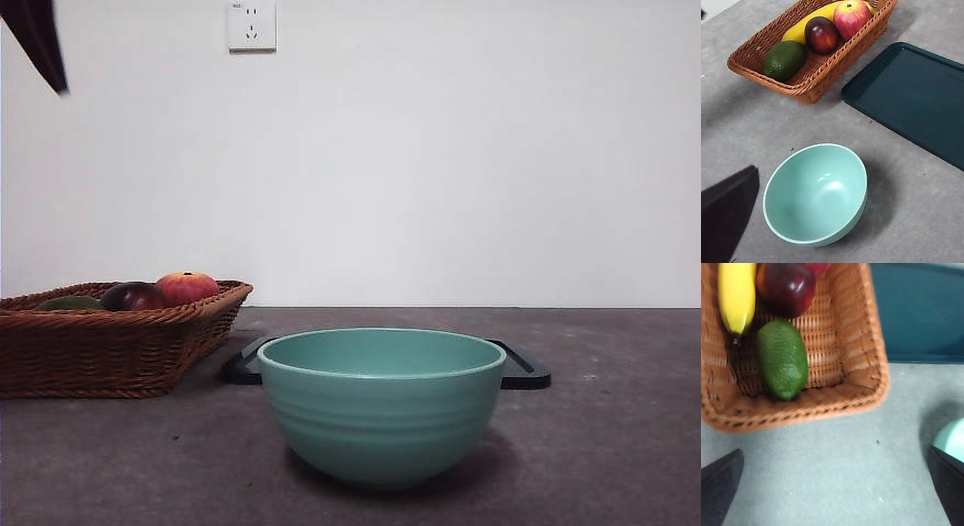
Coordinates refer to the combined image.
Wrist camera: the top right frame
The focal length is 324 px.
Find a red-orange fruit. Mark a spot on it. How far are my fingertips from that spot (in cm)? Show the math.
Where the fingertips would meet: at (880, 174), depth ~ 12.3 cm
Red-orange fruit: at (851, 18), depth ~ 56.8 cm
Forward = object depth - fingertip depth = 56.8 - 12.3 = 44.5 cm
Right of the fingertips ~ -4.6 cm
Down from the fingertips ~ -16.7 cm
Straight-line distance = sqrt(forward**2 + right**2 + down**2) = sqrt(44.5**2 + (-4.6)**2 + (-16.7)**2) = 47.8 cm
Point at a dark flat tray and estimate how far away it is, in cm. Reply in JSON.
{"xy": [940, 106], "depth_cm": 47.9}
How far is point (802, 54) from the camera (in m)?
0.57
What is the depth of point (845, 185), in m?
0.41
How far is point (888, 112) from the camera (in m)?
0.49
